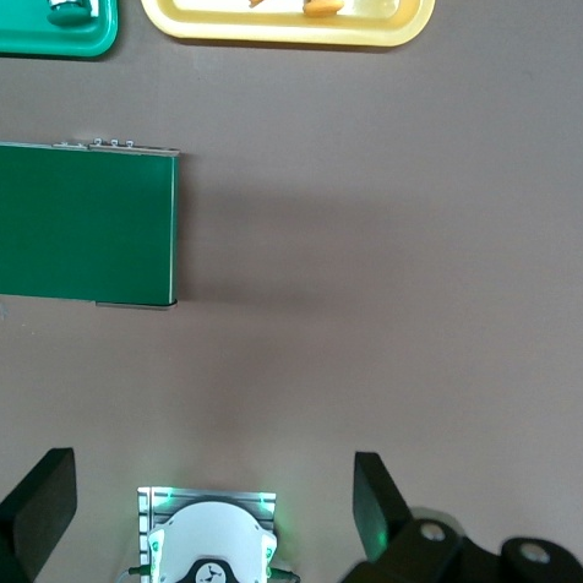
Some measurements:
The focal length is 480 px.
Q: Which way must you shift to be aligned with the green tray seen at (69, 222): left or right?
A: left
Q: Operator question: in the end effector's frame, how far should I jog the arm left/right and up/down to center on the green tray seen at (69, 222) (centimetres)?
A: 16 centimeters left, then 9 centimeters up
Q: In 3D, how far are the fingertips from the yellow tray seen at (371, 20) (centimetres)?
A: approximately 44 centimeters
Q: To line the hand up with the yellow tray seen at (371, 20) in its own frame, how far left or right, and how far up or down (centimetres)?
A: 13 centimeters right, then 28 centimeters up
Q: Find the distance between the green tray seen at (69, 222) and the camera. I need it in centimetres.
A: approximately 45 centimeters
